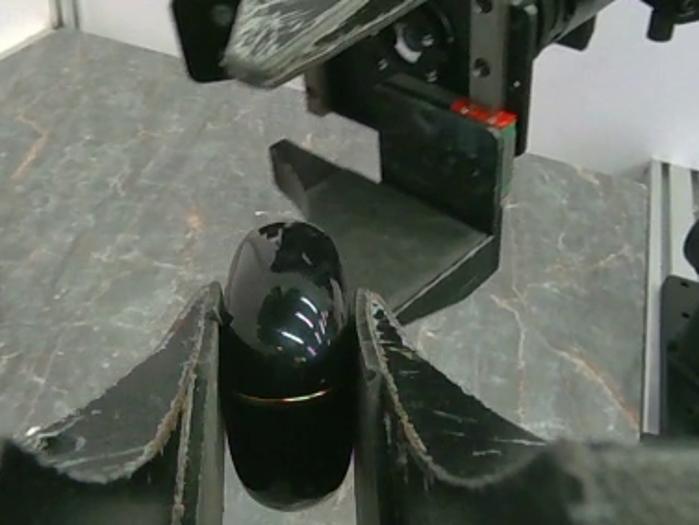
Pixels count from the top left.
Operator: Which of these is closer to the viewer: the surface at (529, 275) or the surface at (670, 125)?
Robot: surface at (529, 275)
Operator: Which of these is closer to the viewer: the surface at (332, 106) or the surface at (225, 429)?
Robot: surface at (225, 429)
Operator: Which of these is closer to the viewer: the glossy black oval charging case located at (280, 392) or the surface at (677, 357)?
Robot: glossy black oval charging case located at (280, 392)
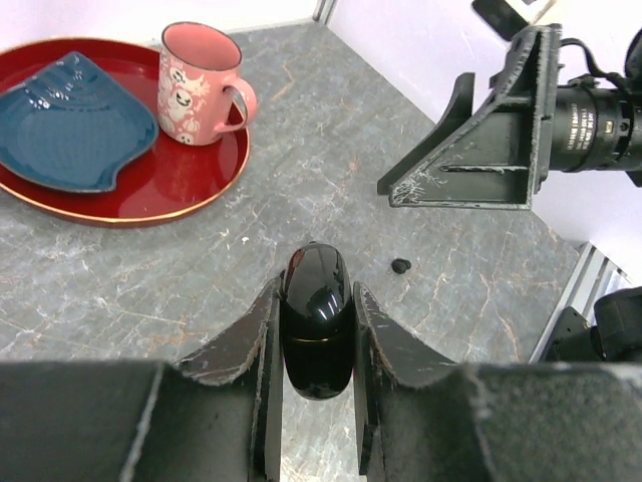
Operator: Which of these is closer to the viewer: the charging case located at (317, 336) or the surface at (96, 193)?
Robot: charging case located at (317, 336)
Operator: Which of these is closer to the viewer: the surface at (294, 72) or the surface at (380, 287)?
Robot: surface at (380, 287)
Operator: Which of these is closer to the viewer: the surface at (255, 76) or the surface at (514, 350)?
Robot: surface at (514, 350)
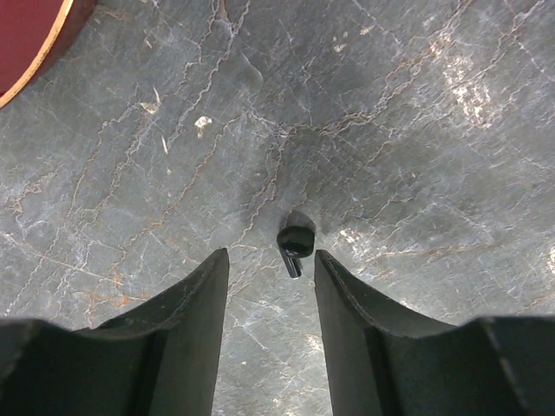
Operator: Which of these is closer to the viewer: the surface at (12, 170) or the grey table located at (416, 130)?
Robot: grey table located at (416, 130)
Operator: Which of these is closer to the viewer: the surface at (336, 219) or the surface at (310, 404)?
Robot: surface at (336, 219)
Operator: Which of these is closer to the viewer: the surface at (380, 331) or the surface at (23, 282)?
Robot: surface at (380, 331)
